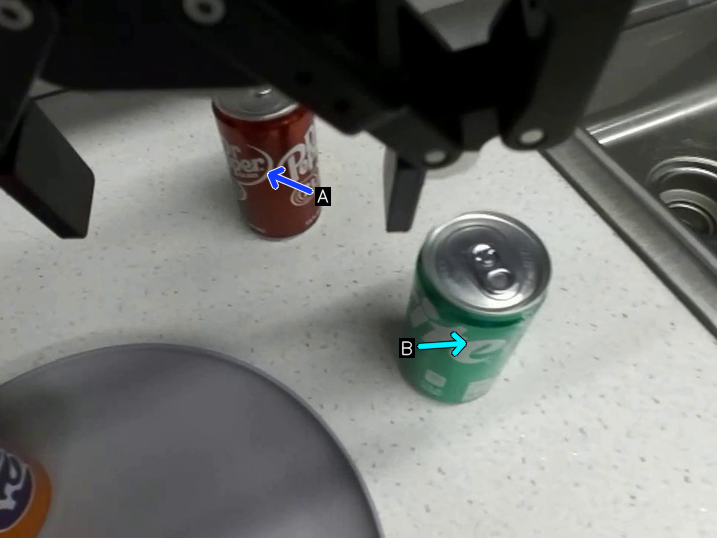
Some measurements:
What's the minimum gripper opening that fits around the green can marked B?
Approximately 0.052 metres
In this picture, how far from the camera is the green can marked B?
Approximately 0.237 metres
